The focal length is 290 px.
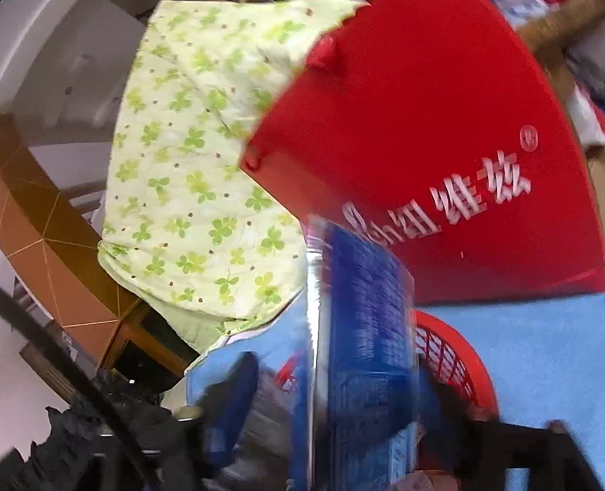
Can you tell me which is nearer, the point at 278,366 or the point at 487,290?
the point at 487,290

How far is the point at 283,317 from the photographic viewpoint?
84.7 centimetres

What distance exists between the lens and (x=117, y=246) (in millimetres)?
1189

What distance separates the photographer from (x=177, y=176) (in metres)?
1.10

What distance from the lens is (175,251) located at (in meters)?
1.15

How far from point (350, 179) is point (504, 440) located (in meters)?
0.21

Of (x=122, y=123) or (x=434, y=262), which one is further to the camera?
(x=122, y=123)

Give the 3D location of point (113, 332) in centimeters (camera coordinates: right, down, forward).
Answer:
(-87.4, 36.2, 106.3)

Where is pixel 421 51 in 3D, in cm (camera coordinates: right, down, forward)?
(6.8, -12.3, 13.7)

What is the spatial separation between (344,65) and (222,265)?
1.05 metres

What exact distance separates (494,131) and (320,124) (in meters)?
0.12

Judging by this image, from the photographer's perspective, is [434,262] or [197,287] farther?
[197,287]

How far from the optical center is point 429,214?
226 mm

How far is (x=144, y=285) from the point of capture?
1143 millimetres

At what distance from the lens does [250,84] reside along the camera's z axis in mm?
673

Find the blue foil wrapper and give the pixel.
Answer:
[362,371]

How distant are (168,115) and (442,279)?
120.5cm

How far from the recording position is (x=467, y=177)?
0.18 m
